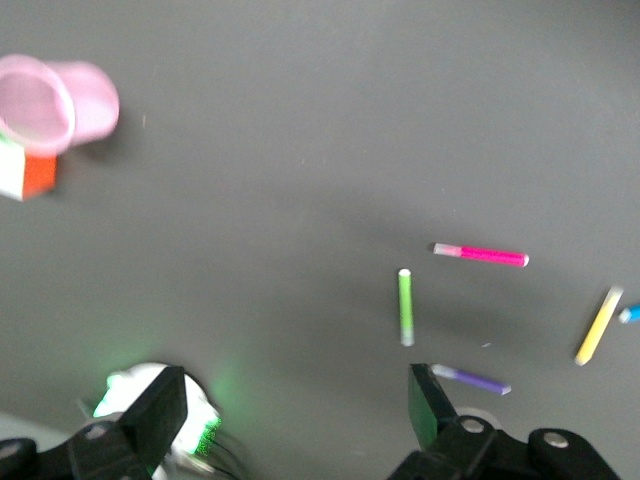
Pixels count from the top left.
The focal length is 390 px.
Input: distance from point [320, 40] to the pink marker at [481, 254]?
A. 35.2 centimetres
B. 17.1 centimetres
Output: A. 35.2 centimetres
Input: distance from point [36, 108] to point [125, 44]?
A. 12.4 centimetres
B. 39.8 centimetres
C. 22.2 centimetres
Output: A. 12.4 centimetres
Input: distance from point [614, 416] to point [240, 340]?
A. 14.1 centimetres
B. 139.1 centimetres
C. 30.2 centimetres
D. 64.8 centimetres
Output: D. 64.8 centimetres
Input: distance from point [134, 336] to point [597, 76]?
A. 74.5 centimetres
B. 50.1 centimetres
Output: A. 74.5 centimetres
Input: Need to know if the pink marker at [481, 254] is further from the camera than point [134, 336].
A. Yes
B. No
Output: B. No
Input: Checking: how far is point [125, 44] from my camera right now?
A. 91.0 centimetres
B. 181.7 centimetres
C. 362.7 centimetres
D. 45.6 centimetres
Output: D. 45.6 centimetres
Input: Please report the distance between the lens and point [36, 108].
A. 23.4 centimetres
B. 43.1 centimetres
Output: B. 43.1 centimetres
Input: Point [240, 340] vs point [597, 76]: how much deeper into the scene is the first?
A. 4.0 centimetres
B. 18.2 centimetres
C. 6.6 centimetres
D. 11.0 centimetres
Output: B. 18.2 centimetres
